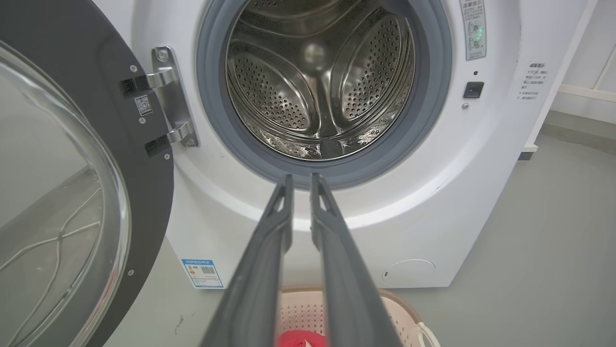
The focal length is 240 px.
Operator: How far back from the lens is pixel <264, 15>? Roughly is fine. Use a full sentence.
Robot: The distance between the lens and pixel <264, 15> is 61 cm.
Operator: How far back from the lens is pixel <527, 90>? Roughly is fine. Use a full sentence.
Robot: The distance between the lens and pixel <527, 90> is 30 cm.
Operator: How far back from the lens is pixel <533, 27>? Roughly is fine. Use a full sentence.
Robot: The distance between the lens and pixel <533, 27> is 26 cm.
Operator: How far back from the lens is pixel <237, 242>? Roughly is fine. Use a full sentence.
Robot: The distance between the lens and pixel <237, 242> is 47 cm.
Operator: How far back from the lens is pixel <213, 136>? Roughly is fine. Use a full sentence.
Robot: The distance between the lens and pixel <213, 136> is 37 cm.
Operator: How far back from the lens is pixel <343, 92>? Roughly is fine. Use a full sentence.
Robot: The distance between the lens and pixel <343, 92> is 72 cm.
